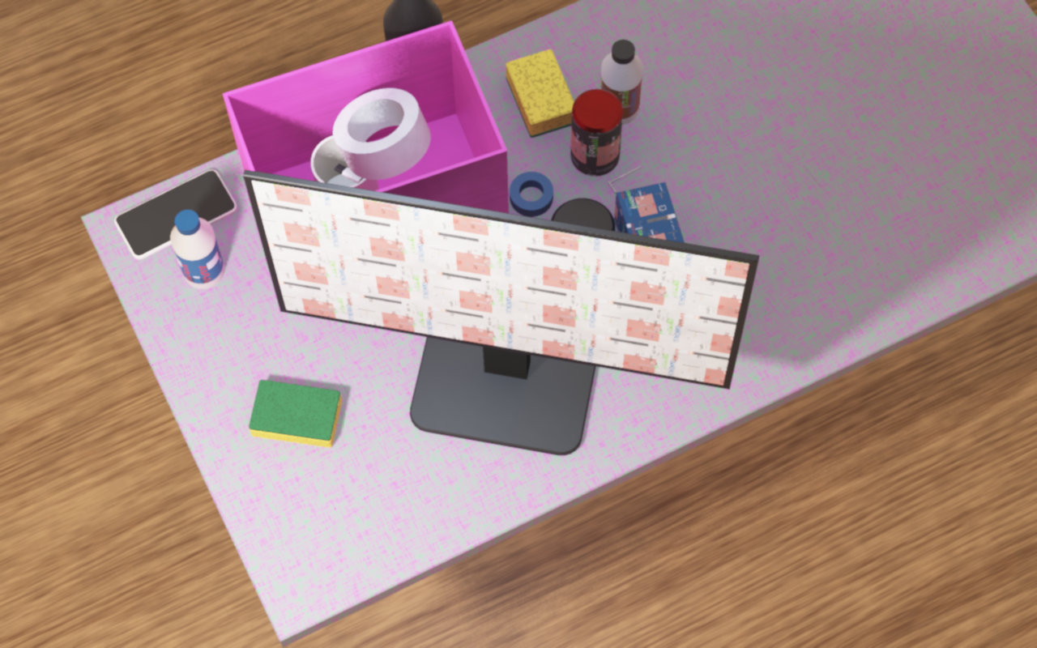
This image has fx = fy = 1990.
In this image, is the roll of tape at [376, 118] narrower than 0.2 ft? Return a boolean.
false
Quick one: is the sponge at [295, 413] under 0.2 ft wide? Return a boolean.
false
From end to end, how long is the sponge at [295, 413]?
0.4 ft
Depth to the sponge at [295, 413], please.
8.2 ft
